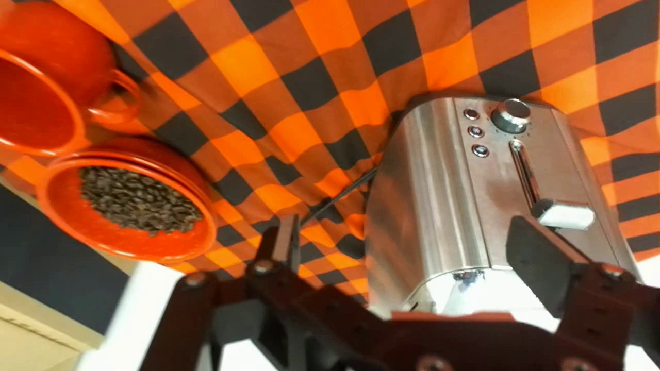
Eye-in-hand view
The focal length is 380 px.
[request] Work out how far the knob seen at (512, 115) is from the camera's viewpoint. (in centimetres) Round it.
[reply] 26 centimetres
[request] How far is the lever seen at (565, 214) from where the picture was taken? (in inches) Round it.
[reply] 9 inches
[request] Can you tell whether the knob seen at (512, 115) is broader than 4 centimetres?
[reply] nope
